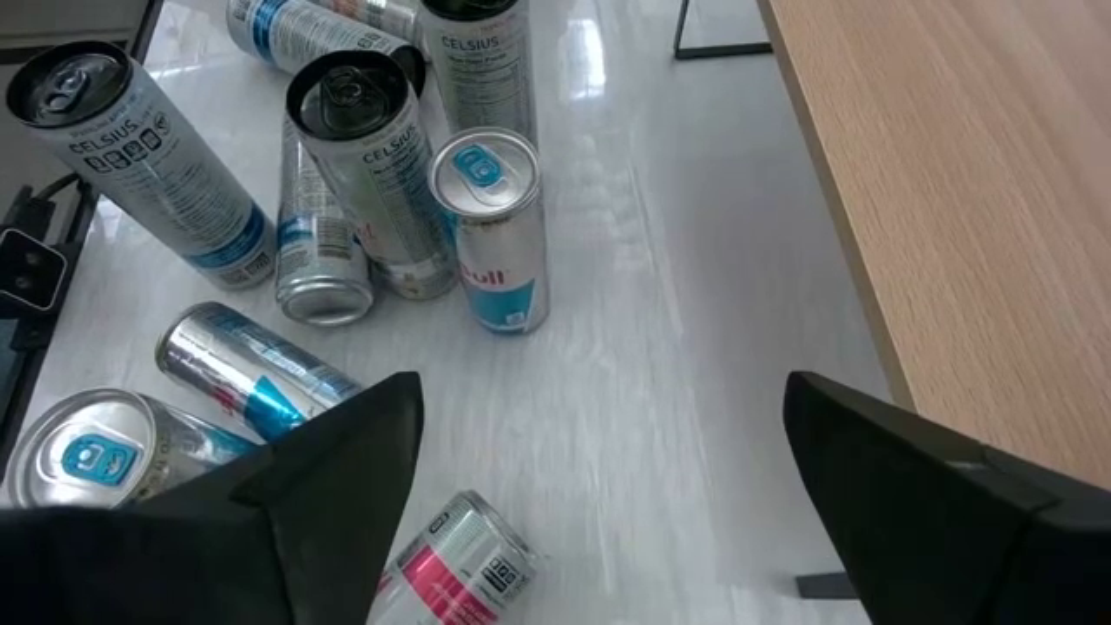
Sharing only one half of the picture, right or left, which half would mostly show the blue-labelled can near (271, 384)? Left.
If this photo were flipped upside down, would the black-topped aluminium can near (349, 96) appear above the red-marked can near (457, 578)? No.
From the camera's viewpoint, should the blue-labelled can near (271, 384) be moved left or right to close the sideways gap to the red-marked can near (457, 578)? Right.
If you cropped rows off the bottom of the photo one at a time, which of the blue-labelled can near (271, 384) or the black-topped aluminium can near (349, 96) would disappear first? The blue-labelled can.
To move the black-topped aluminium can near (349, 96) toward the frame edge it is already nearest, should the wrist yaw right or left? Right.
